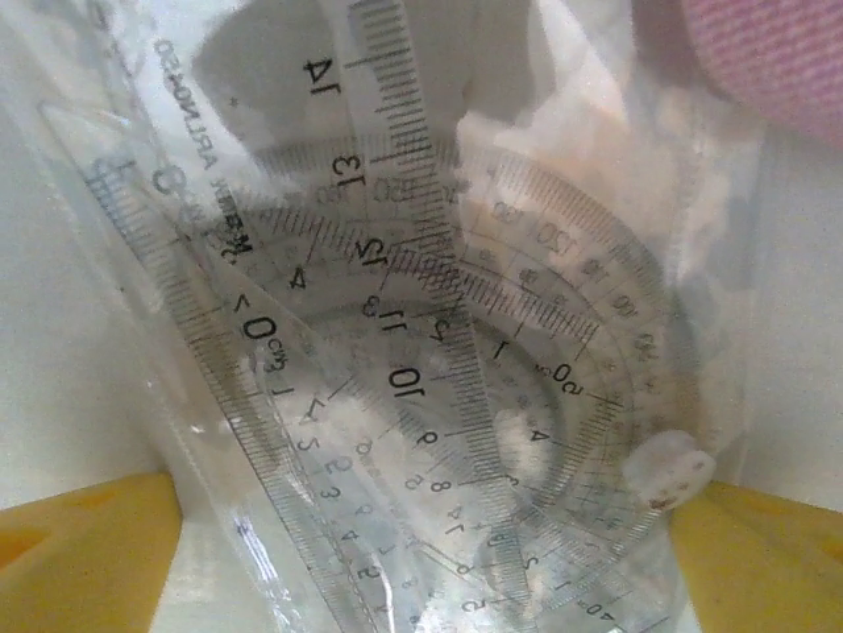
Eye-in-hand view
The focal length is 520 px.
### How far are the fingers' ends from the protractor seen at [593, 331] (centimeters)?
4.4

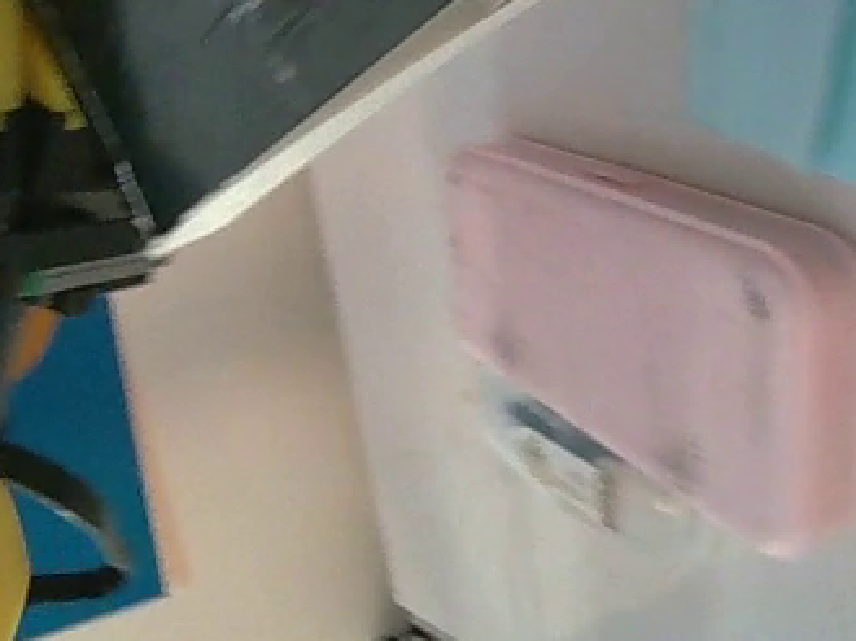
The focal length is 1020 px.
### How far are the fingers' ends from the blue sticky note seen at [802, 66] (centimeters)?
20.3

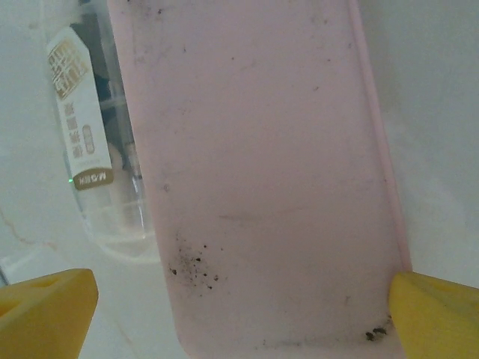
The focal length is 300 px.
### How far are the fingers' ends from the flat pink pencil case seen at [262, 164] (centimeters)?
3.9

